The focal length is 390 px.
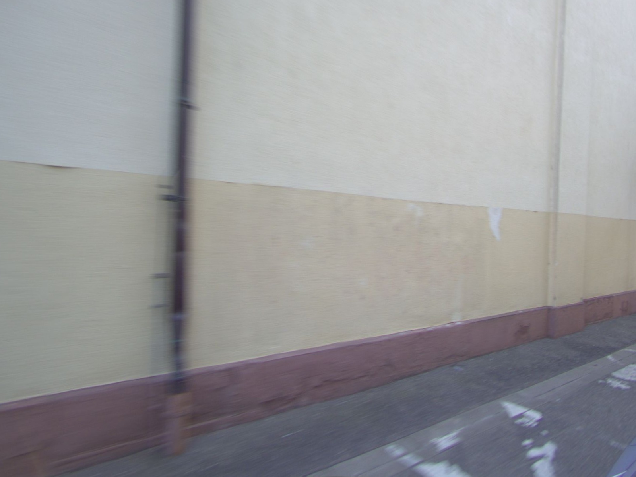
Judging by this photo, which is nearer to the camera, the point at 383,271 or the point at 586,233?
the point at 383,271

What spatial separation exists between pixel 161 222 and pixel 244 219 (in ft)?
1.93

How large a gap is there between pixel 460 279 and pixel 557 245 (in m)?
2.09

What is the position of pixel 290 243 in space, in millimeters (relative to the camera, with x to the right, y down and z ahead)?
(-225, 36, 3255)

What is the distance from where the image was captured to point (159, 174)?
271 cm

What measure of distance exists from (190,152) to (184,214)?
1.45ft

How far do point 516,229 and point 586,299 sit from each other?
7.43ft

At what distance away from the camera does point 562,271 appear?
5476 mm

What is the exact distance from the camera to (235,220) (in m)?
3.01

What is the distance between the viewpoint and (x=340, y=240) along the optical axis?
353 centimetres

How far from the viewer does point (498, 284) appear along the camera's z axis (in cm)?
481

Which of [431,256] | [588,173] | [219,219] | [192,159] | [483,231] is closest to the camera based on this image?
[192,159]

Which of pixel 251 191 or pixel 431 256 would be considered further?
pixel 431 256

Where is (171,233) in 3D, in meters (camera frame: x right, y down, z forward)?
(-0.98, -0.03, 2.70)

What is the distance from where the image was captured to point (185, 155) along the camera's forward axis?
265 cm

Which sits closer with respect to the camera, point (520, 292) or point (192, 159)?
point (192, 159)

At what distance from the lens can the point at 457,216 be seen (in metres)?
4.38

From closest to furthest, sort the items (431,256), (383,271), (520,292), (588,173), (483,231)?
(383,271) → (431,256) → (483,231) → (520,292) → (588,173)

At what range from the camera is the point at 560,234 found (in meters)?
5.43

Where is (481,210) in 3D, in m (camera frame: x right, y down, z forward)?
(1.94, -0.32, 4.59)

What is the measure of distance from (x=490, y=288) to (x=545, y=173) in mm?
1926

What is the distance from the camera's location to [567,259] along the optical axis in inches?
219

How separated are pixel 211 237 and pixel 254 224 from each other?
0.35 meters
